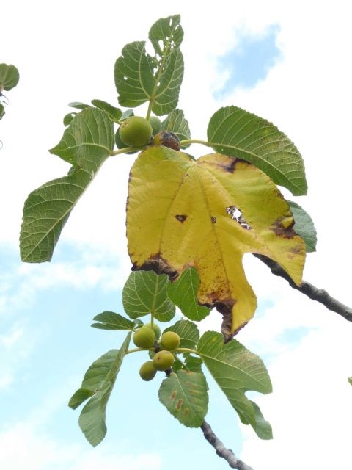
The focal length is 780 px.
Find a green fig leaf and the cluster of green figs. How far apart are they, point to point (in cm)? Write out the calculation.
Green fig leaf: pixel (101, 392), depth ≈ 115.7 cm
Cluster of green figs: pixel (157, 346), depth ≈ 122.2 cm
Gap in the image plane ≈ 10.1 cm
Depth gap = 122.2 − 115.7 = 6.5 cm
Distance = √(gap in the image plane² + depth gap²) = √(10.1² + 6.5²) = 12.0 cm
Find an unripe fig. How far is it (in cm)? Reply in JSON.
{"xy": [136, 131], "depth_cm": 93.0}
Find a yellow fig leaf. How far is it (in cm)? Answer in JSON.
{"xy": [209, 226], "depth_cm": 81.7}
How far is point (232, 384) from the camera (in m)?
1.15
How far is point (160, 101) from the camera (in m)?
1.01
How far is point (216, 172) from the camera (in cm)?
84.5
